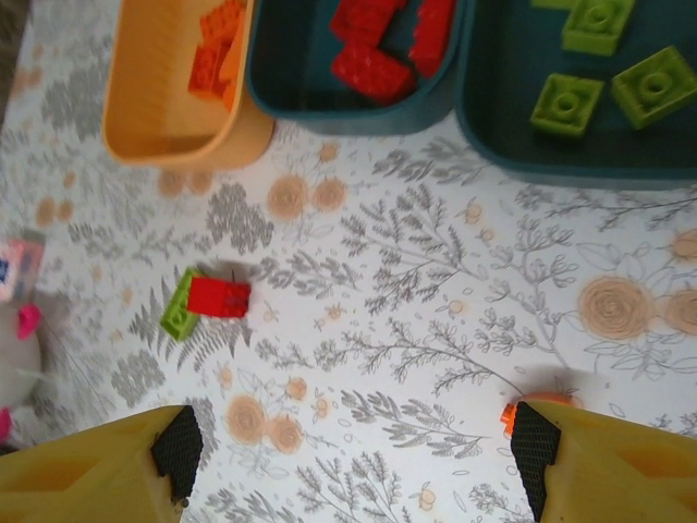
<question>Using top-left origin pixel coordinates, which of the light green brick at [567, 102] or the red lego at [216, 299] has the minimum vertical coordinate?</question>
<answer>The light green brick</answer>
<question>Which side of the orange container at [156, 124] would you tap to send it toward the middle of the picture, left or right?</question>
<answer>Left</answer>
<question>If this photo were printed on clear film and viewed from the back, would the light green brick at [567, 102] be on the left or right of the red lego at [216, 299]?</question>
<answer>Left</answer>
